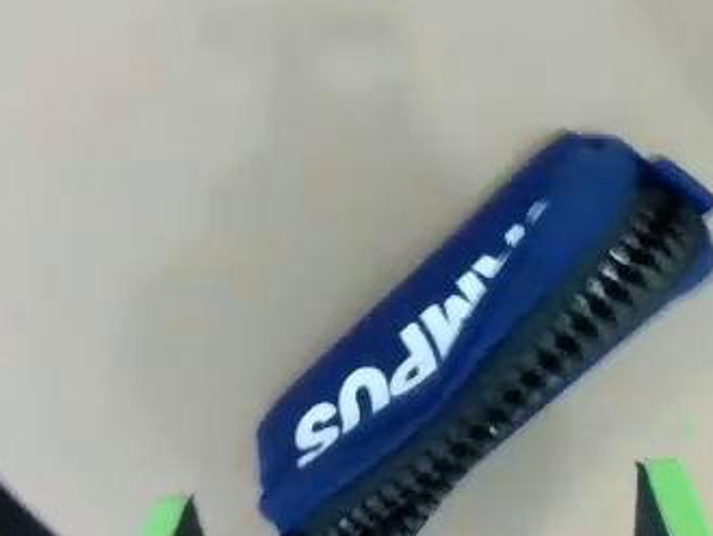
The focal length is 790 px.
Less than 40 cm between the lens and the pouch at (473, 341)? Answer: Yes
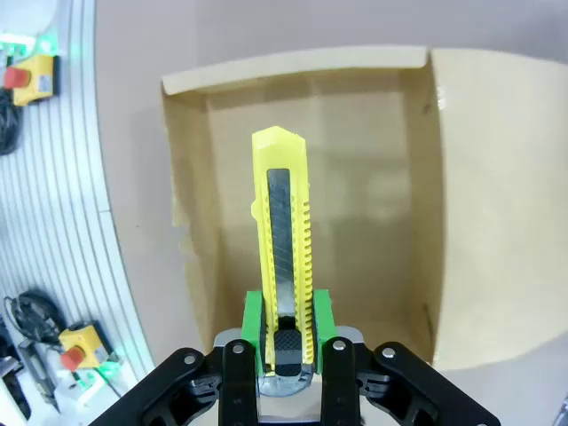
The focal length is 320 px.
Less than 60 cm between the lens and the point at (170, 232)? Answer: Yes
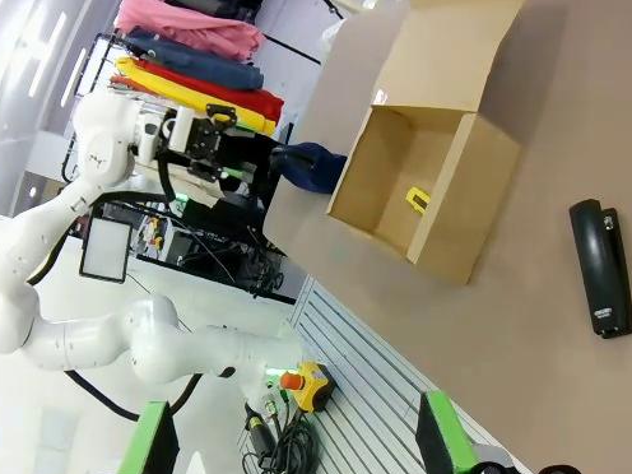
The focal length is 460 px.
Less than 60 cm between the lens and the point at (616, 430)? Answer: Yes
